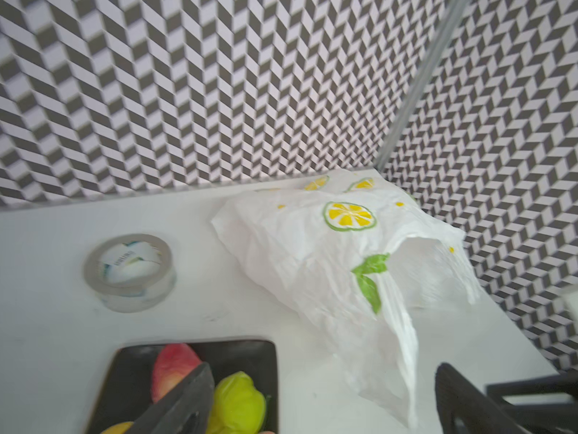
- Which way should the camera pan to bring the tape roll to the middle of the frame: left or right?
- left
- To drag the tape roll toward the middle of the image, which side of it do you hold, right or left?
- right
